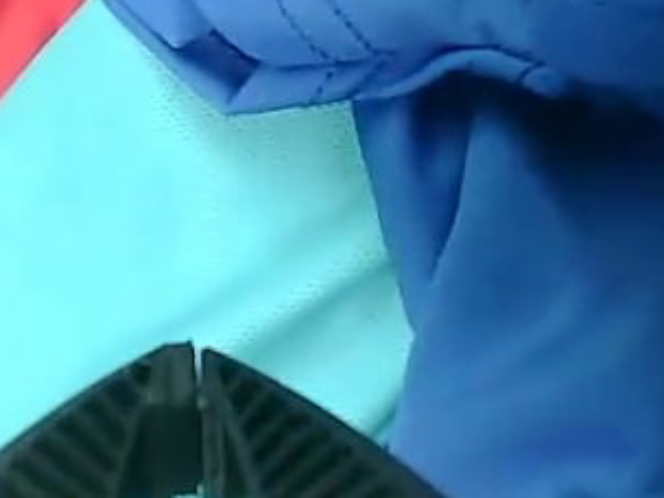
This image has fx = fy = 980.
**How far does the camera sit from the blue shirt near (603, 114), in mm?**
It's roughly 154 mm from the lens.

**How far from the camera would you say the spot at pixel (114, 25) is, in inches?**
That's 7.3 in.

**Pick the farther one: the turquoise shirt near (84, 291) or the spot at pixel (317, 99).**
Farther: the turquoise shirt near (84, 291)

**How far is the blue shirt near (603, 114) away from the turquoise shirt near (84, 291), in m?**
That's roughly 0.104 m.

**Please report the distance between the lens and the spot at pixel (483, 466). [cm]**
15.6 cm.

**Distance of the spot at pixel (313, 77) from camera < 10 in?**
yes

